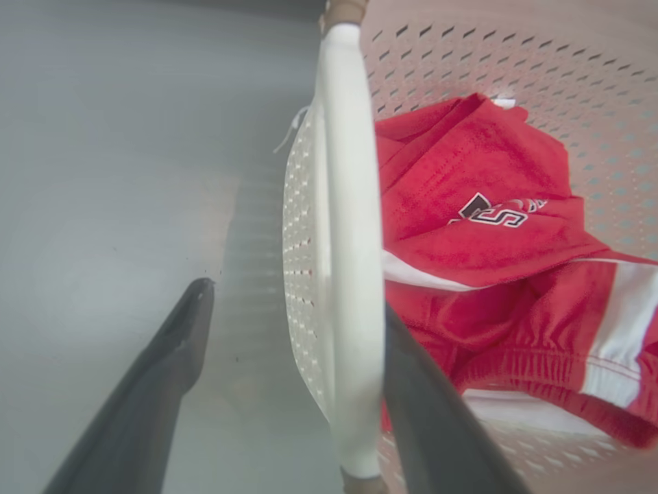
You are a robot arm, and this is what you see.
Can you tell how far pixel 655,271 is from the camera? Answer in inches. Answer in JSON. -> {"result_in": 6.9}
Which is closer to where the photo was taken from, pixel 475,263 or pixel 146,368? Answer in JSON. -> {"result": "pixel 146,368"}
Which lies at the greater depth: pixel 149,127 or pixel 310,26? Answer in JSON. -> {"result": "pixel 310,26"}
Measure pixel 310,26 to pixel 655,271, straight line. Answer in inches. Answer in JSON. -> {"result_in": 10.4}
For this image, determine the depth of pixel 171,132. Answer in inches. Answer in JSON. -> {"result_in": 8.7}
Tell me the distance from the viewpoint to pixel 497,203. Answer in inches. Answer in JSON. -> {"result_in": 8.4}
Estimate, in the real 3D scene, the distance from pixel 146,368 to pixel 171,132. Answer in inches. Answer in JSON. -> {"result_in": 7.9}
Q: distance between pixel 497,203 and pixel 475,263? Answer in inches. Answer in JSON. -> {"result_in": 1.8}
